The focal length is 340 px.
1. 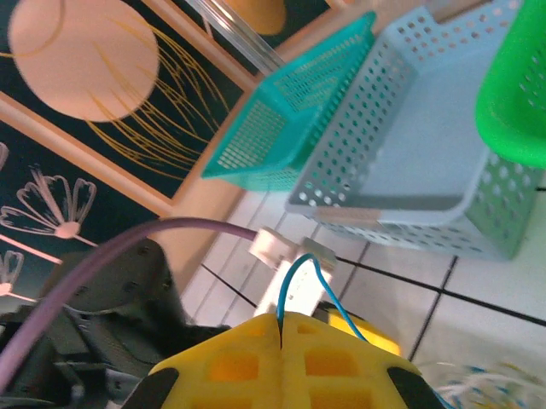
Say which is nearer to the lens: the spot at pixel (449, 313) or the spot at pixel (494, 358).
the spot at pixel (494, 358)
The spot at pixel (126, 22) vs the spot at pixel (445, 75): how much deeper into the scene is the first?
10.0 inches
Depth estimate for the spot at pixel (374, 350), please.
2.7 inches
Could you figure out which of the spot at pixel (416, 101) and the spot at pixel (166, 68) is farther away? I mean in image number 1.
the spot at pixel (166, 68)
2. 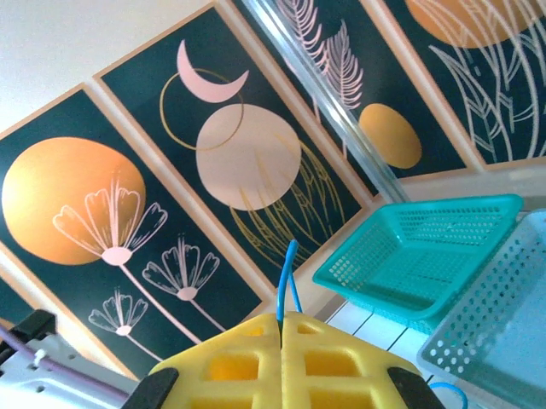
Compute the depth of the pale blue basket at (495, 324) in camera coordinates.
17.8 inches
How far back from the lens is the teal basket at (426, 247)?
28.5 inches
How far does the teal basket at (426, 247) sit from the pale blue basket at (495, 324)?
11.1 inches
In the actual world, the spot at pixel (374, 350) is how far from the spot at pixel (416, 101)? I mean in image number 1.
17.0 inches
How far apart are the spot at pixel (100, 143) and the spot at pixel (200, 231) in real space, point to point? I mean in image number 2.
11.0 inches
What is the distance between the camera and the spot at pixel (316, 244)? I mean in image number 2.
33.3 inches
